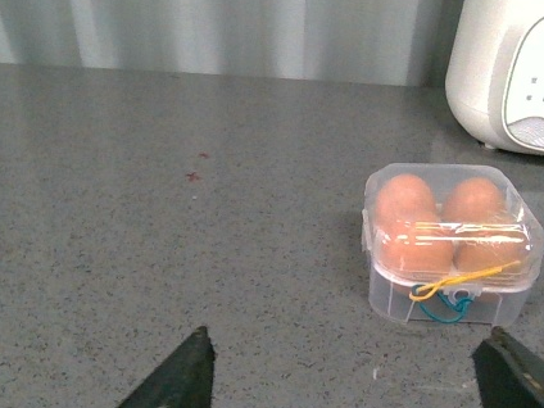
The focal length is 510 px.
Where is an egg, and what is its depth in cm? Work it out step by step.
Pixel: (475, 200)
Edges: (447, 200), (503, 200)
Size in pixels = 503 - 447 = 56 px
Physical size ~ 3.6 cm
Distance from the camera = focal length * physical size / size in pixels = 510 * 3.6 / 56 = 32.8 cm
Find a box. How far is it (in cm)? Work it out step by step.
Pixel: (453, 236)
Edges: (362, 241), (543, 246)
Size in pixels = sqrt((543 - 362)**2 + (246 - 241)**2) = 181 px
Physical size ~ 10.3 cm
Distance from the camera = focal length * physical size / size in pixels = 510 * 10.3 / 181 = 29.0 cm
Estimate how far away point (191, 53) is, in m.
0.74
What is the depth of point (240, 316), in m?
0.31
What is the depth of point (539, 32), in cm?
44.8
